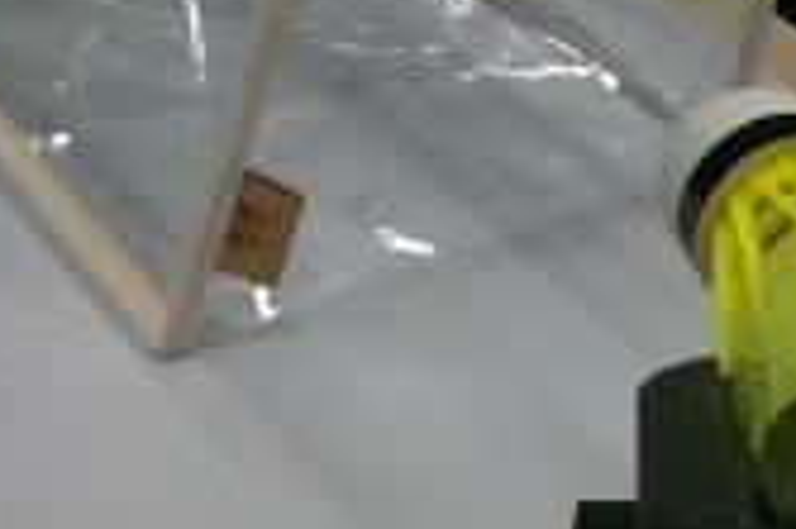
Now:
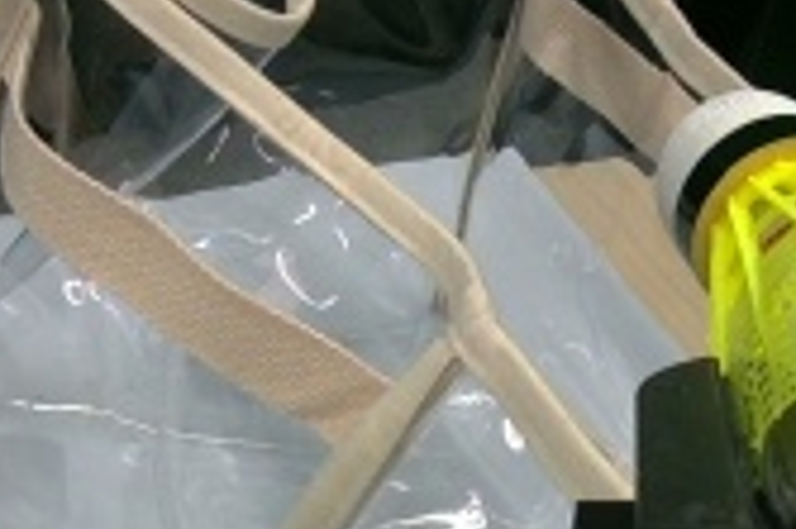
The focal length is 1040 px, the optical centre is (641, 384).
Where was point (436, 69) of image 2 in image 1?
out of view
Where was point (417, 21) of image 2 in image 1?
out of view
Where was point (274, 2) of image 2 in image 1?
out of view
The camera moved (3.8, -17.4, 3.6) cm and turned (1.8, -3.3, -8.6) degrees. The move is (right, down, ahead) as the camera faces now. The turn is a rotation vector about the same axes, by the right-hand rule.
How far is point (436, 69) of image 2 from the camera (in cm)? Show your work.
Match in image 1: out of view, so can't triangulate
Depth by eye ≈ 36.6 cm
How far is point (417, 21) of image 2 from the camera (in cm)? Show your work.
Match in image 1: out of view, so can't triangulate
Depth by eye ≈ 35.1 cm
